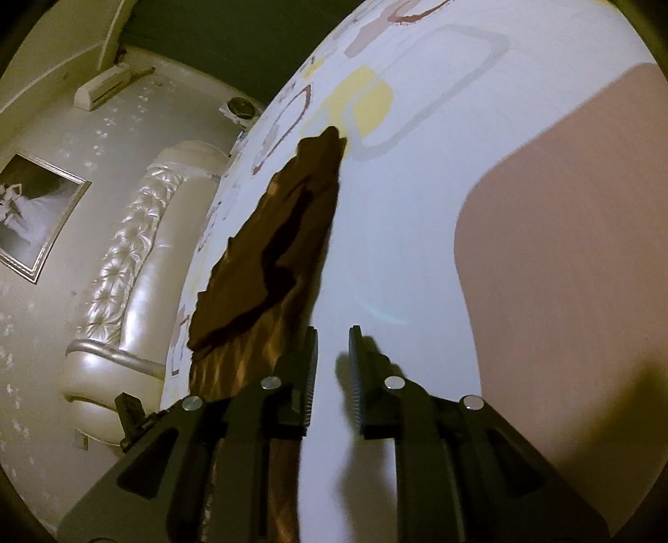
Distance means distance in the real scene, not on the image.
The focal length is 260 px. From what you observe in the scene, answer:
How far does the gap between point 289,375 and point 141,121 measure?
2703 mm

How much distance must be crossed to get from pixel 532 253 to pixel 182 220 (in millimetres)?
1542

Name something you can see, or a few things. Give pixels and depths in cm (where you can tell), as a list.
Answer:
- cream tufted headboard (138, 234): 112.2 cm
- garment (267, 251)
- air conditioner (105, 88)

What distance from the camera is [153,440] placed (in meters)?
0.046

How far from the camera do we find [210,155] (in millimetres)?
1571

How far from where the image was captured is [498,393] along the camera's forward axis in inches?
2.64

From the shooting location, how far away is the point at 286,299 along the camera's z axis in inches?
6.76

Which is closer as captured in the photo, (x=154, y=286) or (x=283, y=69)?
(x=154, y=286)

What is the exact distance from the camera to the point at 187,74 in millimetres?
1916

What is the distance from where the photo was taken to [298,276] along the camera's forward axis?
0.174 m

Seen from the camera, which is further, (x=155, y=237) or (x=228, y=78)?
(x=228, y=78)

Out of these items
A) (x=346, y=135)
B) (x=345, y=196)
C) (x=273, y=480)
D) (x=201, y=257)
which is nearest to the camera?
(x=273, y=480)

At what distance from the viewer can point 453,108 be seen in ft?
0.409

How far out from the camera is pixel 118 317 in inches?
34.44

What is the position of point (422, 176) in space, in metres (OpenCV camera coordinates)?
(0.049, -0.052, 0.131)

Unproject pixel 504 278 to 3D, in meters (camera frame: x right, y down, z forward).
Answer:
(0.063, 0.003, 0.080)

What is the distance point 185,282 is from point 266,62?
2.342 metres

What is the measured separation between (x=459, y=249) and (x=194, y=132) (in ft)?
8.335
